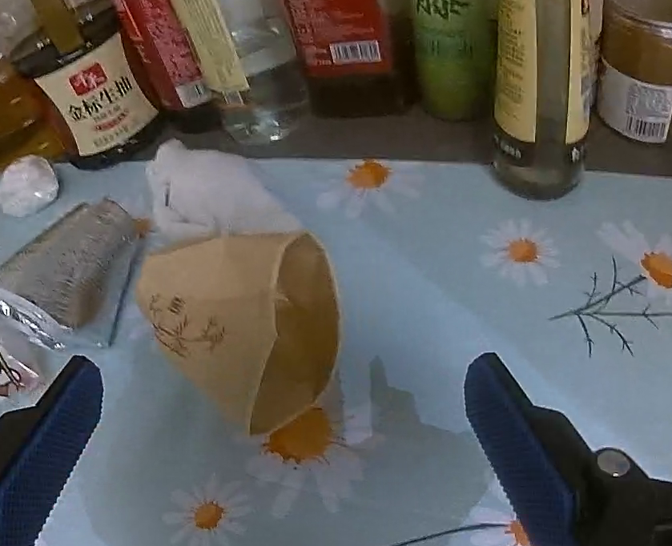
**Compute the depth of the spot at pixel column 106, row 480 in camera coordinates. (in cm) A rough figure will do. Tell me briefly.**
I'd say 19 cm.

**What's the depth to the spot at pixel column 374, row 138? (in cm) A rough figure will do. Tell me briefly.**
I'd say 30 cm.

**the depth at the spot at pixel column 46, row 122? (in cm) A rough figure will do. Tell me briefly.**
Depth: 36 cm.

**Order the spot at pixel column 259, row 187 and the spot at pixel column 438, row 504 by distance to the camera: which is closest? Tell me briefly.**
Looks like the spot at pixel column 438, row 504.

